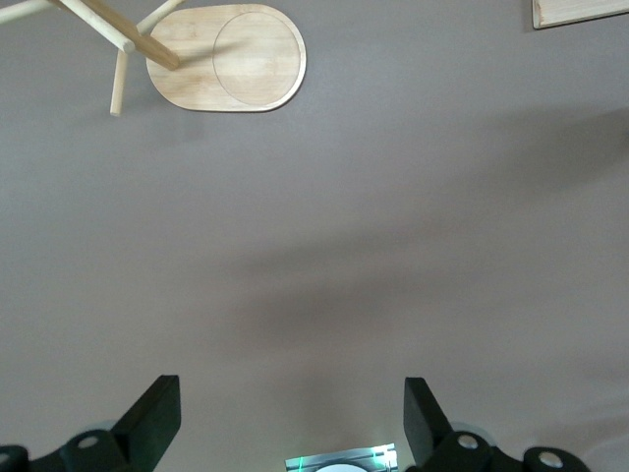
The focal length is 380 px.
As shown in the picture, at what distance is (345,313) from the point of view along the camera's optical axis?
60.7 cm

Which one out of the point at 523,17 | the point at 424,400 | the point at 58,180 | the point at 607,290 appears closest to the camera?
the point at 424,400

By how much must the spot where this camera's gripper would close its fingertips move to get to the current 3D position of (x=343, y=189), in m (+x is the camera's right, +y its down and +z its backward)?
(0.049, -0.138, -0.401)

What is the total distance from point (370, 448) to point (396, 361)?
173 mm

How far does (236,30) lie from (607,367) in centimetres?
78.2

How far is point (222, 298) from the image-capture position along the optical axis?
1.973 feet

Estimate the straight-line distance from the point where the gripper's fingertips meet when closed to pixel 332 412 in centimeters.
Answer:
53.6

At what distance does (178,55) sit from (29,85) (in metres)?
0.22

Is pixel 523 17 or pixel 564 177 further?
pixel 564 177

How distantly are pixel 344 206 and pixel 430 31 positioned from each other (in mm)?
268

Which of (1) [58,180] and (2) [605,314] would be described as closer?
(1) [58,180]

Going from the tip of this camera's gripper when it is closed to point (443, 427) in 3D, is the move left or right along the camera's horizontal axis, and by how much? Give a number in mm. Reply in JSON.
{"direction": "right", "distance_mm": 49}

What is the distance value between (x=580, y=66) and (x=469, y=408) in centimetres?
55.4

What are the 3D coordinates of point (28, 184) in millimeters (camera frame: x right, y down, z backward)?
(-431, -83, -562)

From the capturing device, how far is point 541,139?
55.0 cm

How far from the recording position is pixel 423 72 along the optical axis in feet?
1.74

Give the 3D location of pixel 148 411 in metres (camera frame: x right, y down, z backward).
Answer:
(-0.055, 0.055, -0.122)

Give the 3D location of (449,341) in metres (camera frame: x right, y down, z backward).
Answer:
(0.215, 0.165, -0.619)

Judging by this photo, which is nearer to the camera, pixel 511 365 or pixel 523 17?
pixel 523 17

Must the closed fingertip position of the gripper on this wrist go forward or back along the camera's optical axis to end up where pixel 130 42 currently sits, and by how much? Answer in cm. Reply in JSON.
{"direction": "forward", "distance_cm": 14.1}

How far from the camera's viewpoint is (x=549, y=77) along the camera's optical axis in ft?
1.74

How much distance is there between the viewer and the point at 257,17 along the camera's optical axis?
50.9 cm

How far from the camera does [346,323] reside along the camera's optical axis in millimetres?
611

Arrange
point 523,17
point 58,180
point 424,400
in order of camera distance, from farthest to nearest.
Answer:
point 58,180, point 523,17, point 424,400

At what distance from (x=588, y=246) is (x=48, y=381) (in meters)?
0.90

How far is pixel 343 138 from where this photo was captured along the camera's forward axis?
0.55 metres

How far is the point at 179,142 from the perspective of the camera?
55.0 centimetres
